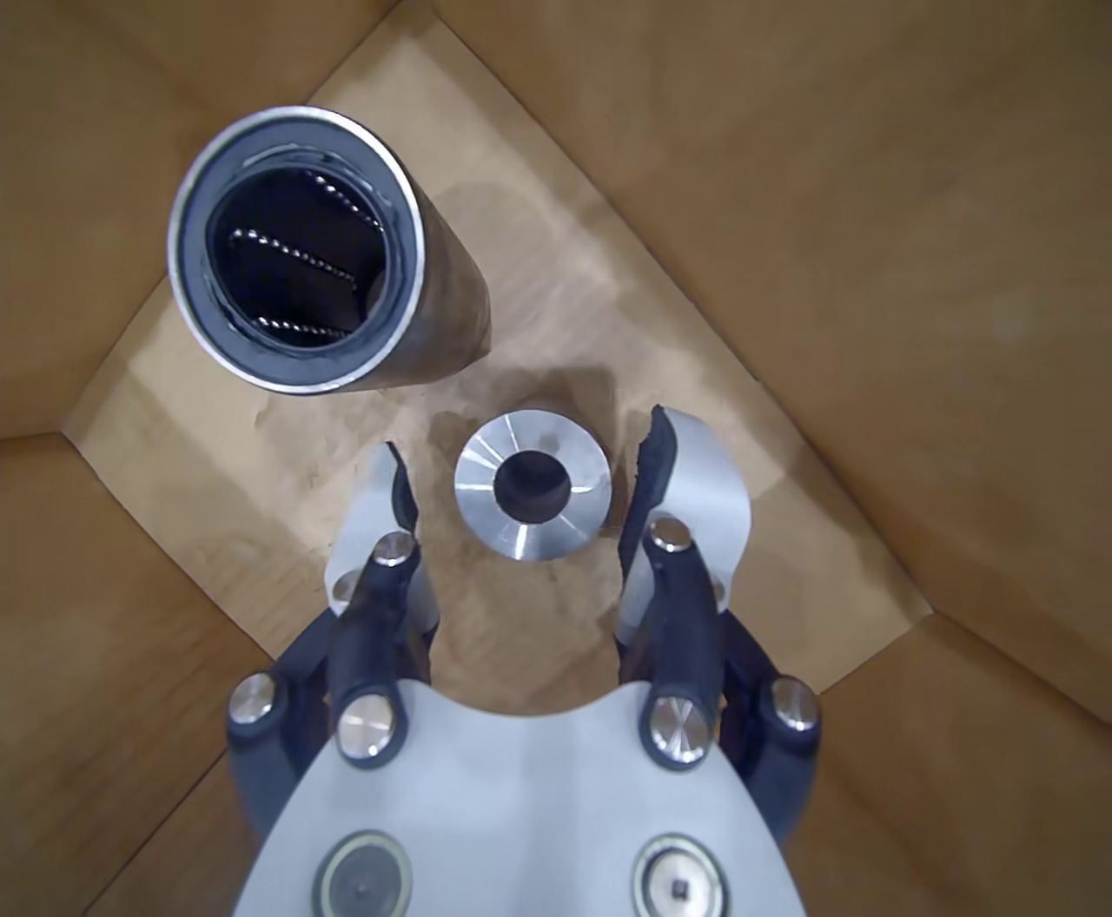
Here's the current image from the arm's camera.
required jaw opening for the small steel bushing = 3.7 cm.
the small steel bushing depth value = 10.6 cm.
